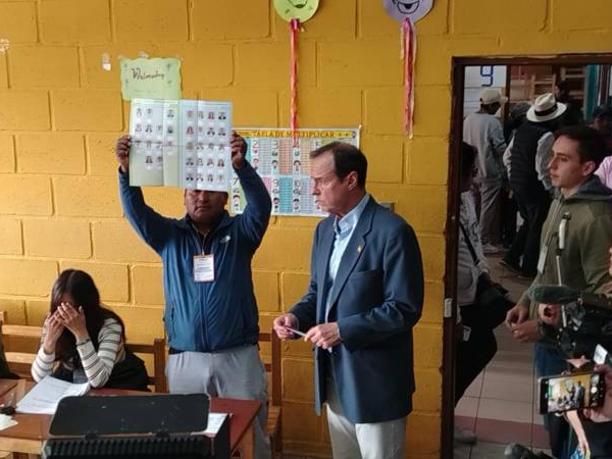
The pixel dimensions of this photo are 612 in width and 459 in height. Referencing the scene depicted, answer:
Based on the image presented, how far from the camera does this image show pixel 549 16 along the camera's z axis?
8.90 ft

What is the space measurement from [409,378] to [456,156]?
0.97m

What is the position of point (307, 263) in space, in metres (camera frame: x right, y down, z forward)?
(0.01, 0.15, 3.11)

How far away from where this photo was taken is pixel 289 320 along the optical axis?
244 cm

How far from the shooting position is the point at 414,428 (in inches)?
124

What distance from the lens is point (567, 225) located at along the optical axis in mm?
2690

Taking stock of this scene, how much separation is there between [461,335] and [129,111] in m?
1.80

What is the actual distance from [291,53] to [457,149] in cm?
79

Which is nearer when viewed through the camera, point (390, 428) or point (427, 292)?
point (390, 428)

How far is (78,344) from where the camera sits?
8.24 ft

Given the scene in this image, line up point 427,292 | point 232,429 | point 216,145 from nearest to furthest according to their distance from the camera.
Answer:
point 232,429 < point 216,145 < point 427,292

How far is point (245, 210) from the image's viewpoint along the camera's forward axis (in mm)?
2638

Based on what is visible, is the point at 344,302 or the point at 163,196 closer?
the point at 344,302

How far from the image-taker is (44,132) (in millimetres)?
3229

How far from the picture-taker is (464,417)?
3.74 meters

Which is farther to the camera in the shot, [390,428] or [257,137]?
[257,137]

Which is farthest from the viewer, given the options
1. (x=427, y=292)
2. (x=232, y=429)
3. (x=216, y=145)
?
(x=427, y=292)

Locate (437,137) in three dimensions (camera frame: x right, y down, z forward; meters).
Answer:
(0.53, -0.37, 2.88)

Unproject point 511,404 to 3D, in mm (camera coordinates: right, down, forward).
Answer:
(1120, 955, 3929)

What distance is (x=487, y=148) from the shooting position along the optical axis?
6891 mm

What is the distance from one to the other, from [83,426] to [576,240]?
6.68 ft

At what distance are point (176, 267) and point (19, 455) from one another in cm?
91

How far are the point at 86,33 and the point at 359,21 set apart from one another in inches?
48.0
